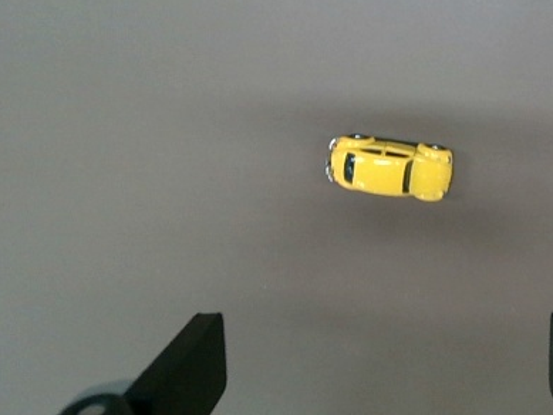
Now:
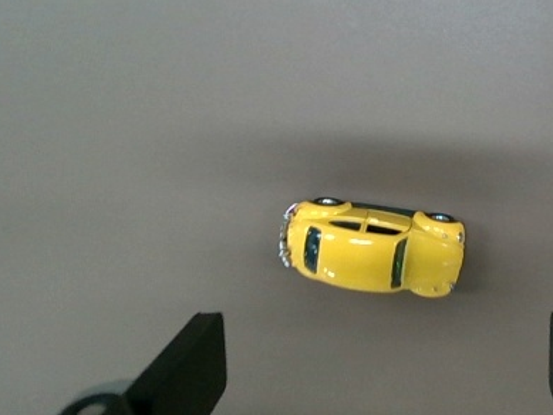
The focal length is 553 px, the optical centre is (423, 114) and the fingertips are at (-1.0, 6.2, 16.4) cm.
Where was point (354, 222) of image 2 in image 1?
[377, 149]
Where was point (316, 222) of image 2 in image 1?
[351, 149]
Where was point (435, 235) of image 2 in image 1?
[432, 158]
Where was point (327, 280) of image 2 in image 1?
[360, 188]
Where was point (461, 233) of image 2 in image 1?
[449, 157]
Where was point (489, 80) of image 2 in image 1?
[470, 51]
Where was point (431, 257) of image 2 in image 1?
[429, 174]
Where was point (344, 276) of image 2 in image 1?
[371, 185]
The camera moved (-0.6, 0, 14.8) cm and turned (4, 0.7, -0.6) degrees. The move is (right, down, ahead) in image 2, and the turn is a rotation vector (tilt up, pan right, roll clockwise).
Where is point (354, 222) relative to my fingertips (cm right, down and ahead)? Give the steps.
Same point in image 1: (377, 149)
Lens distortion: small
Corrected for the turn = (377, 149) rotated by (-4, -0.7, 0.6) degrees = (369, 188)
Disparity in y = 188 - 222 = -34 px
Pixels from centre = 188 - 114 = 74 px
Depth = (focal length * move down - pixels from centre * move ahead) / disparity = (553 * 0 - 74 * 14.8) / (-34) = (0 - 1095.2) / (-34) = -1095.2 / (-34) = 32.2 cm
Right of the camera = (x - centre x) * depth / focal length = (354 - 423) * 32.2 / 553 = -4.0 cm
Down from the camera = (y - centre y) * depth / focal length = (222 - 114) * 32.2 / 553 = 6.3 cm
From the fingertips = (right, down, depth) - fingertips = (-4.0, 6.3, 32.2) - (-1.0, 6.2, 16.4) = (-3.0, 0.1, 15.8) cm
Would the fingertips close on that exact spot? no
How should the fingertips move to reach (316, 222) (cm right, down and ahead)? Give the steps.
Same point in image 1: (351, 149)
Lens distortion: small
Corrected for the turn = (351, 149) rotated by (-4, -0.7, 0.6) degrees = (343, 187)
Disparity in y = 187 - 222 = -35 px
Pixels from centre = 187 - 114 = 73 px
Depth = (focal length * move down - pixels from centre * move ahead) / disparity = (553 * 0 - 73 * 14.8) / (-35) = (0 - 1080.4) / (-35) = -1080.4 / (-35) = 30.9 cm
Right of the camera = (x - centre x) * depth / focal length = (316 - 423) * 30.9 / 553 = -6.0 cm
Down from the camera = (y - centre y) * depth / focal length = (222 - 114) * 30.9 / 553 = 6.0 cm
From the fingertips = (right, down, depth) - fingertips = (-6.0, 6.0, 30.9) - (-1.0, 6.2, 16.4) = (-5.0, -0.2, 14.5) cm
Would the fingertips close on that exact spot? no
